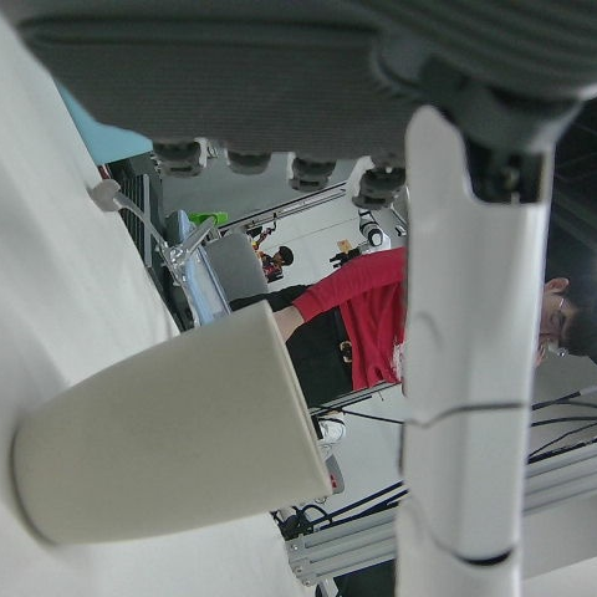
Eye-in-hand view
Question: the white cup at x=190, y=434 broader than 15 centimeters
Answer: No

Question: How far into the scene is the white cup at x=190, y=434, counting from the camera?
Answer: It's roughly 18.9 centimeters from the lens.

